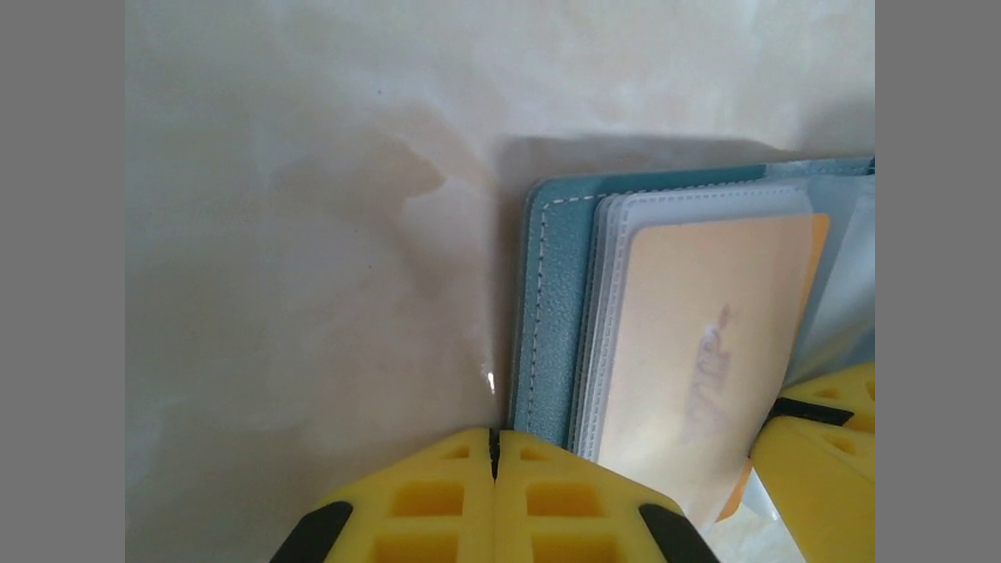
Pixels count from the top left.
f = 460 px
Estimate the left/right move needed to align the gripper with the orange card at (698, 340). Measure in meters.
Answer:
For the fingers to line up with the orange card at (698, 340), the hand should shift 0.042 metres to the right.
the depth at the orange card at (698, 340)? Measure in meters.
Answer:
The distance from the camera to the orange card at (698, 340) comes out to 0.095 metres.
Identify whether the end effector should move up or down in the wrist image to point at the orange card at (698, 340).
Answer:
To face the orange card at (698, 340) head-on, the arm should shift in its camera frame up.
